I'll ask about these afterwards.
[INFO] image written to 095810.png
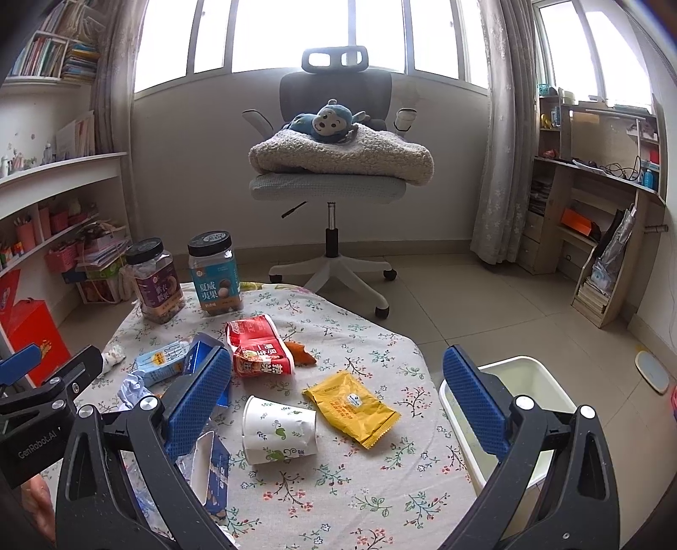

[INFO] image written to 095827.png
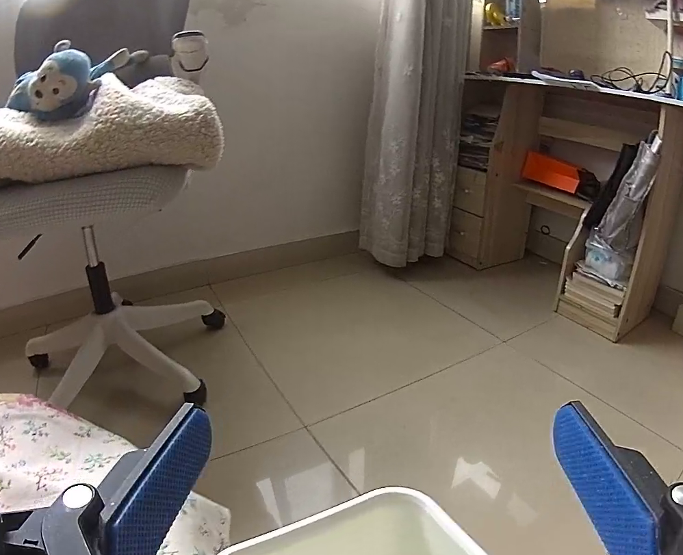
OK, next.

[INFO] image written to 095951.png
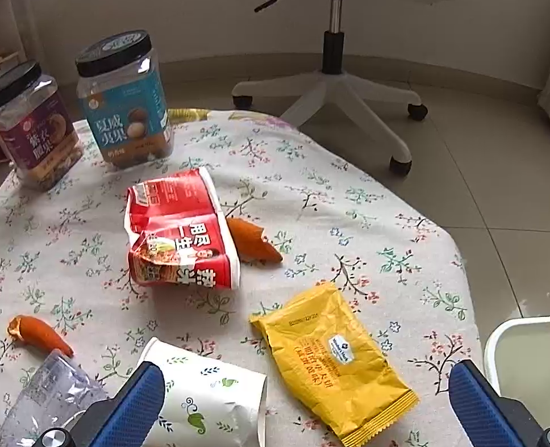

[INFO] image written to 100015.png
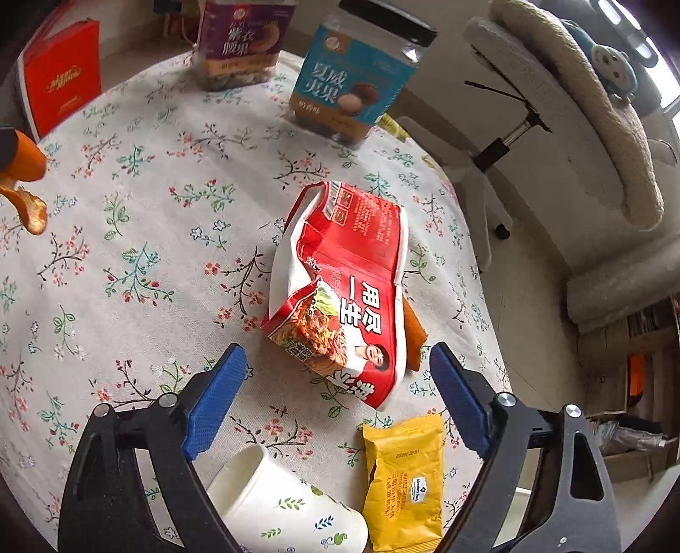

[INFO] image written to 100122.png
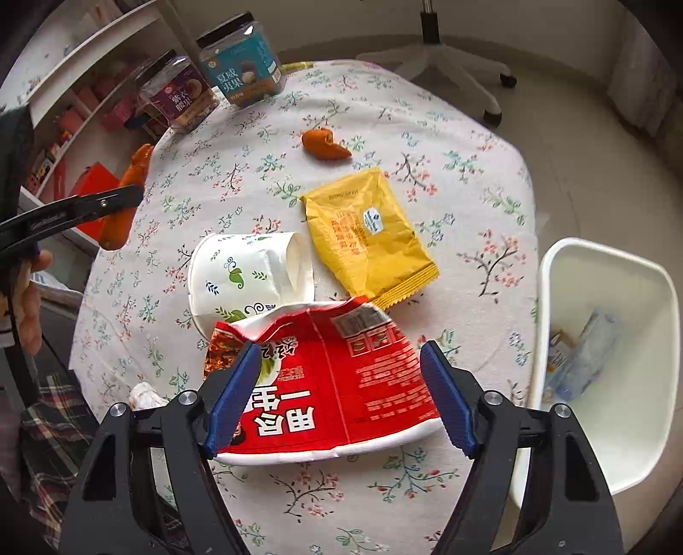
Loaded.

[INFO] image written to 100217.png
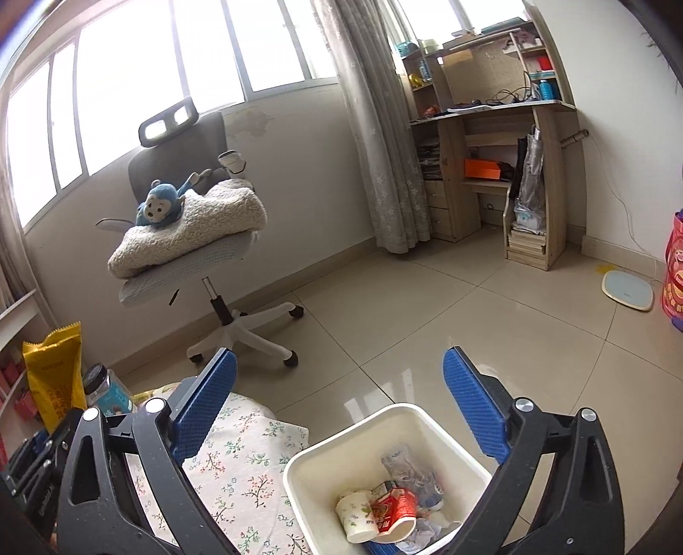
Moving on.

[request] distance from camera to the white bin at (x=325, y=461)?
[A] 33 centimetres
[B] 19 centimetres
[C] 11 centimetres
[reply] [A]
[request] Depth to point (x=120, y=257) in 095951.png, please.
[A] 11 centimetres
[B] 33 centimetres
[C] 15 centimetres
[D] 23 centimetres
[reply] [B]
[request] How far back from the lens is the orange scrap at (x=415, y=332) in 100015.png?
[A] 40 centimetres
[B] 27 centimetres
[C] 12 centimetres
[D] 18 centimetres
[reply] [D]
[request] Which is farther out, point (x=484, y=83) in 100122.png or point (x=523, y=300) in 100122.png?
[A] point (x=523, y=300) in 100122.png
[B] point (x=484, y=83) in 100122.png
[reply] [B]
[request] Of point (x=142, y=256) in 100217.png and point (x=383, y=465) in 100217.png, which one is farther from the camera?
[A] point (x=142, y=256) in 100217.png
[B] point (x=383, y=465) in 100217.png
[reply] [A]
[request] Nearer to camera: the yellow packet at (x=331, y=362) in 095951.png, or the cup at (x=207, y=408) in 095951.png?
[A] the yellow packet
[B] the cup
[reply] [B]
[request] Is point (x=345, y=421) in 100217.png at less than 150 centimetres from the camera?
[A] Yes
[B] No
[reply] [A]
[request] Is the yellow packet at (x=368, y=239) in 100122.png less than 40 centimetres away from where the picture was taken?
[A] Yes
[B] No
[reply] [A]
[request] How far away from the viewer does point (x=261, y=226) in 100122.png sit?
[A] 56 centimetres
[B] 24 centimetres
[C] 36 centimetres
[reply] [B]
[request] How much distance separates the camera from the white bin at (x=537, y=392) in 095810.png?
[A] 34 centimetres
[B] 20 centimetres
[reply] [A]
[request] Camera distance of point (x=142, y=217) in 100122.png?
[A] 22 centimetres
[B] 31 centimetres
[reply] [B]
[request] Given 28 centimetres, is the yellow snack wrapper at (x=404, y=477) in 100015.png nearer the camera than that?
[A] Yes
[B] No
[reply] [A]
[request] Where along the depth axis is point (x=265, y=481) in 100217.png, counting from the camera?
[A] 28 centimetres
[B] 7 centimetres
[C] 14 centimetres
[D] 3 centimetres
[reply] [A]
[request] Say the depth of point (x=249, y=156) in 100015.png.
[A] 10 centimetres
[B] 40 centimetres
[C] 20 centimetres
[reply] [C]
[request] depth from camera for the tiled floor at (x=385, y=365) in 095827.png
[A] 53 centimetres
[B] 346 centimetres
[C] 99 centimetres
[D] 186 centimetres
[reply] [C]
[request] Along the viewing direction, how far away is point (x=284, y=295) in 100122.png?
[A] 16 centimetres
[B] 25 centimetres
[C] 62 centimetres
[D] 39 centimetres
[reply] [A]
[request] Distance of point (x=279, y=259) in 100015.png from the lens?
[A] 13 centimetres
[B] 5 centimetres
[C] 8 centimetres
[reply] [A]
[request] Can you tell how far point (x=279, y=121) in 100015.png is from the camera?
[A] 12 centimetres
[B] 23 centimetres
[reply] [B]
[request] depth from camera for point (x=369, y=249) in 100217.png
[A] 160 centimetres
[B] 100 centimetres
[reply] [A]
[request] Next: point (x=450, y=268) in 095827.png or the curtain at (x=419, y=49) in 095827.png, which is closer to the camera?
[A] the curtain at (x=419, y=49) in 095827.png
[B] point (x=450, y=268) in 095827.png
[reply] [A]
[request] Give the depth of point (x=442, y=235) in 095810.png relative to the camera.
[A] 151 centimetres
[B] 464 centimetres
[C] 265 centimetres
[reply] [A]
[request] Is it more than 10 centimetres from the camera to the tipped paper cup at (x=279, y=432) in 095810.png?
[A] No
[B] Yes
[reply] [B]
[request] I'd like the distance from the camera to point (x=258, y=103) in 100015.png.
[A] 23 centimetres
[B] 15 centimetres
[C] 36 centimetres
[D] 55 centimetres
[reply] [A]
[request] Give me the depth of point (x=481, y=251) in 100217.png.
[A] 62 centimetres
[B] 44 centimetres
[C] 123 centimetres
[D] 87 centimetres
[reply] [C]
